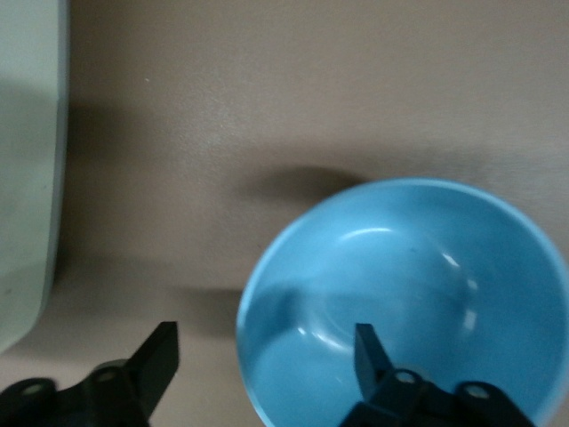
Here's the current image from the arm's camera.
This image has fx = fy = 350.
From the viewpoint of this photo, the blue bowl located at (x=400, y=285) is 175 millimetres away.
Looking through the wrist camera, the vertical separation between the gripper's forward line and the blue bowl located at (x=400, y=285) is 27 millimetres up.
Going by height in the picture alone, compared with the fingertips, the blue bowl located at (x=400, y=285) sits higher.
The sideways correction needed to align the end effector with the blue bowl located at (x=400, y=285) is 68 millimetres to the right.
